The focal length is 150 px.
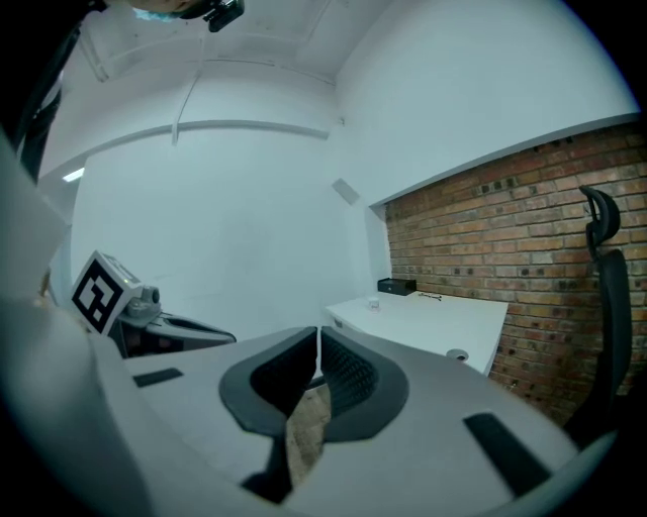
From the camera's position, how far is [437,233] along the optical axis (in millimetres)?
811

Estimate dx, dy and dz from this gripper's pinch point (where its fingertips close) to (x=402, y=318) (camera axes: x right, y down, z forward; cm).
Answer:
(37.1, 24.0, 51.7)

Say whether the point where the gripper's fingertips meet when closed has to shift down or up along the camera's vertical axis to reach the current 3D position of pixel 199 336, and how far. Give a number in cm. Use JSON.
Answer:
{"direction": "down", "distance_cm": 3.3}

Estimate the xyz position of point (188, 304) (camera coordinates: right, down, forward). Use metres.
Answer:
(-0.834, 0.309, 0.739)

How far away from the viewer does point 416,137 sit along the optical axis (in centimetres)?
67.9

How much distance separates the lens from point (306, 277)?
1063mm

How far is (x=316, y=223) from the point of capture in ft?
3.67

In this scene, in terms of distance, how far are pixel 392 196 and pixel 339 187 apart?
1.404 ft

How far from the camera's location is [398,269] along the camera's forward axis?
1112 mm

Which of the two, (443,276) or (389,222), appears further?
(389,222)

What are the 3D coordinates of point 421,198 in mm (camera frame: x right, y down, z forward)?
(648, -373, 879)

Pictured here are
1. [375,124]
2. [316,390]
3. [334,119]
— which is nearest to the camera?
[375,124]

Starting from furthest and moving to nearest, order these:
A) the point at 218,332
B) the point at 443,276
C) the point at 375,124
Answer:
1. the point at 375,124
2. the point at 443,276
3. the point at 218,332

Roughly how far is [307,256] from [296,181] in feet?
1.89

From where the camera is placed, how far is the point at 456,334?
15.68 inches

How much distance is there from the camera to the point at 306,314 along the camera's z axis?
41.18 inches

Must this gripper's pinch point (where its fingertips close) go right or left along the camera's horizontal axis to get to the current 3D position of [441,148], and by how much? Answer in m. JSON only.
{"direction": "right", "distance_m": 0.611}

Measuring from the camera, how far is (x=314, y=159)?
3.756 feet

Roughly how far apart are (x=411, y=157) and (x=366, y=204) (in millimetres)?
482

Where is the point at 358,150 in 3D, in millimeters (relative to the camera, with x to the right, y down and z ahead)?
(297, -881, 1134)

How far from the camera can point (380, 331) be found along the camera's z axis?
0.55 meters

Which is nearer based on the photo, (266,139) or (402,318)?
(402,318)

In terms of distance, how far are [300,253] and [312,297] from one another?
324 mm

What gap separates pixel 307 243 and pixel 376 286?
0.61 meters

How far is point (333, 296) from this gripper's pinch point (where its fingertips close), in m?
1.06

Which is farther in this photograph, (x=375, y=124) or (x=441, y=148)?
(x=375, y=124)

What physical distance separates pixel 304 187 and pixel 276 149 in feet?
1.25
